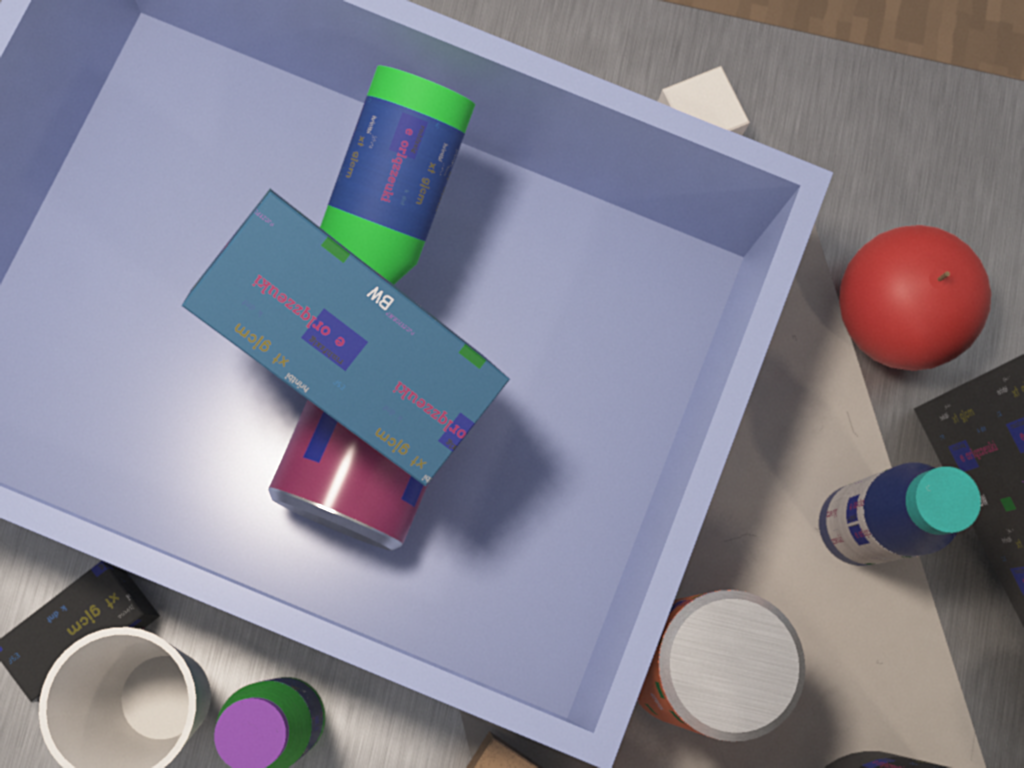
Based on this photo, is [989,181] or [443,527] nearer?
[443,527]

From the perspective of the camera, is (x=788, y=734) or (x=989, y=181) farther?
(x=989, y=181)

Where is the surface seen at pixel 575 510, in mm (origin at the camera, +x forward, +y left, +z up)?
(695, -35, -69)

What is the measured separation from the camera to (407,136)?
23.47 inches

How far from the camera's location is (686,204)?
69.0 centimetres

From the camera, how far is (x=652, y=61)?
2.474ft

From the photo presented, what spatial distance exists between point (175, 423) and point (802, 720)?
373 mm

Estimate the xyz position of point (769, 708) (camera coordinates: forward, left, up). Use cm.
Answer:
(56.2, -11.4, -14.3)

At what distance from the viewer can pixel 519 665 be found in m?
0.68

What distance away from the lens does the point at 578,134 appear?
2.165 ft

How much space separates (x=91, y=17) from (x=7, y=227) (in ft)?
0.40

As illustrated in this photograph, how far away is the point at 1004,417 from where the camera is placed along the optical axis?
2.050ft

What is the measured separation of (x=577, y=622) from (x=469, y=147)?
27.5cm

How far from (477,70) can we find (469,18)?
132 millimetres

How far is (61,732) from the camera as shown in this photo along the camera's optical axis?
57.7cm

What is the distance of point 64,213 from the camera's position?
71.1 cm

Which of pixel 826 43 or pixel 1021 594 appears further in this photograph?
pixel 826 43
